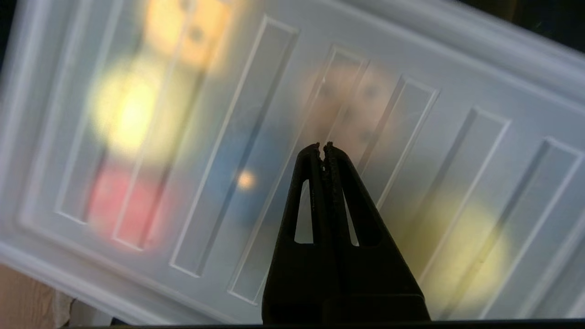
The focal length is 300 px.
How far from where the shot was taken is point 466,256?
138mm

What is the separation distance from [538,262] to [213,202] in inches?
6.04

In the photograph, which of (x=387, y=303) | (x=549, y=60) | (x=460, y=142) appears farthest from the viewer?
(x=460, y=142)

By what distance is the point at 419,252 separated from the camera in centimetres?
14.2

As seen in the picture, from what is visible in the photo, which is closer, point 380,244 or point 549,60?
point 380,244

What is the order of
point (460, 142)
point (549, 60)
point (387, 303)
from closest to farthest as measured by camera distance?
point (387, 303) < point (549, 60) < point (460, 142)

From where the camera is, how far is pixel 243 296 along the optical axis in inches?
5.97

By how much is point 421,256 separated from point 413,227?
0.015 metres

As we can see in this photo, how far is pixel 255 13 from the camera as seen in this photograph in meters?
0.124

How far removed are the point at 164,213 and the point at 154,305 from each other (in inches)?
1.81

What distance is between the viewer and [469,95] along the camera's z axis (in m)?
0.122

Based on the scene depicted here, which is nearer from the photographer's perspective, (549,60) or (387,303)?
(387,303)

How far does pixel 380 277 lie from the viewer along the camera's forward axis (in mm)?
75

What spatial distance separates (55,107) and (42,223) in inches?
2.33

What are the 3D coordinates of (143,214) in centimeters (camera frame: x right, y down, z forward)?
(-7.5, 2.4, 14.8)

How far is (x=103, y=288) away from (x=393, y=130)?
0.522 feet

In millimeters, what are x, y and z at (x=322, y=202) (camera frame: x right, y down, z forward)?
(10, 12, 98)

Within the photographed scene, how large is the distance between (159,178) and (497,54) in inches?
6.07

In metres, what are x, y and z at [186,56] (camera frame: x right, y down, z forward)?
(-0.047, -0.048, 0.129)

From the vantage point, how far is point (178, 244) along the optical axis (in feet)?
0.492

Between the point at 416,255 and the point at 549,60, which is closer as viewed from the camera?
the point at 549,60

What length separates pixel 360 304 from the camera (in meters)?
0.068

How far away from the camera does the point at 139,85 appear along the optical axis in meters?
0.132
